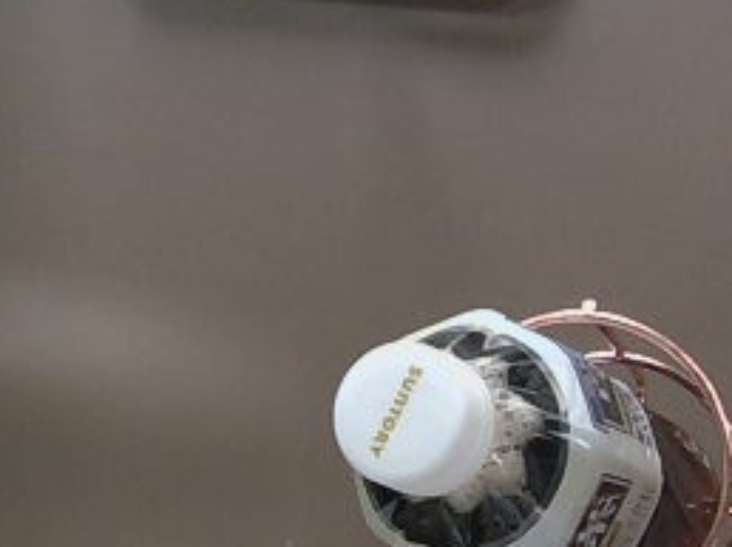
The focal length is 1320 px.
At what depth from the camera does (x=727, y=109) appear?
563mm

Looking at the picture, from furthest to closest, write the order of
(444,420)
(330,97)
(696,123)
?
(330,97) > (696,123) > (444,420)

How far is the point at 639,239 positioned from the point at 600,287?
0.027 metres

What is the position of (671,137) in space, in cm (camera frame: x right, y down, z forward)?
(13.2, -5.9, 56.6)

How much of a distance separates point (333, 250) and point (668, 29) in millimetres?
178

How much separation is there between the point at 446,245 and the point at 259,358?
9.7 centimetres

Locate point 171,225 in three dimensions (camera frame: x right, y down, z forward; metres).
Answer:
(-0.088, -0.022, 0.615)

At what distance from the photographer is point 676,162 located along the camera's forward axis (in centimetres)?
56.3

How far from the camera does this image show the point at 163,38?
24.99 inches

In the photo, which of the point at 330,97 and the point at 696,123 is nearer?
the point at 696,123

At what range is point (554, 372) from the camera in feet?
1.047

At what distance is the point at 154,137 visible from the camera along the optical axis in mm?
626

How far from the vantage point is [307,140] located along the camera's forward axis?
607 millimetres

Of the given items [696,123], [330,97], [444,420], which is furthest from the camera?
[330,97]

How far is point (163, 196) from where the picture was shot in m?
0.619

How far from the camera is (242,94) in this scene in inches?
24.38

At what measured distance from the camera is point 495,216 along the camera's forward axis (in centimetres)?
57.8

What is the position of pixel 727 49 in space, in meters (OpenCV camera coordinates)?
(0.158, -0.098, 0.568)

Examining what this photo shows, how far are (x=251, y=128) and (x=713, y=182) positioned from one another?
21.1 cm

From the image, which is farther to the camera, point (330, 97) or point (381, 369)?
point (330, 97)

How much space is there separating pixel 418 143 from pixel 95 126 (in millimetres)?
156

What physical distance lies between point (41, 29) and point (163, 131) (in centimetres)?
8.4

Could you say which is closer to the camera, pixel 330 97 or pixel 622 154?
pixel 622 154
